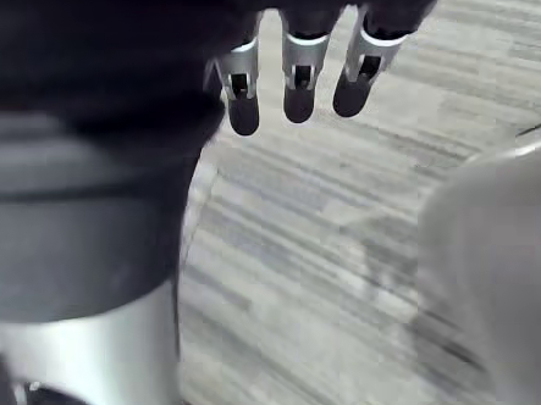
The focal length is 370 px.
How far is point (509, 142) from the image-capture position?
1.814 ft

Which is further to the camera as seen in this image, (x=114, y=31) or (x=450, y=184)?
(x=450, y=184)

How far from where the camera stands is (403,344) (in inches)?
23.38

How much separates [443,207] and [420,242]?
0.06 m

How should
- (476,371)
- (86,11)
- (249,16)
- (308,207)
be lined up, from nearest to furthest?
1. (86,11)
2. (249,16)
3. (476,371)
4. (308,207)

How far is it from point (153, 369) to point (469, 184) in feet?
1.96

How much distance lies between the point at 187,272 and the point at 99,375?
2.425 feet

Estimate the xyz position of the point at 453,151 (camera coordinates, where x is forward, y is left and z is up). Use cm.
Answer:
(58.1, -28.0, 7.8)

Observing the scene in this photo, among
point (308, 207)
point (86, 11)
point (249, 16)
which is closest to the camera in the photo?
point (86, 11)

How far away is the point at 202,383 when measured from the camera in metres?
0.74

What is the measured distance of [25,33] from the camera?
40mm

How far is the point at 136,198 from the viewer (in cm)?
5.5

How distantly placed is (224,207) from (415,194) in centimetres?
35.7

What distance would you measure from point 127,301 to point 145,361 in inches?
0.51

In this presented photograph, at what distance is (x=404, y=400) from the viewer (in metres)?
0.59

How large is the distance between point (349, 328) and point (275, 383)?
17.7 centimetres

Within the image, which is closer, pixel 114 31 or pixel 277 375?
pixel 114 31

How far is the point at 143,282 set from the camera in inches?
2.43

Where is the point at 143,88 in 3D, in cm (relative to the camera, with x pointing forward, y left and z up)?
(5.1, 1.8, 1.6)

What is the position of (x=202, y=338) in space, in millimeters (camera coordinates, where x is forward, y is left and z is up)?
(748, 138, -276)

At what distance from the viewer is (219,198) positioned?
2.483ft

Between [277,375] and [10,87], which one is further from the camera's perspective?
[277,375]

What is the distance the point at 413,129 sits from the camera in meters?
0.61
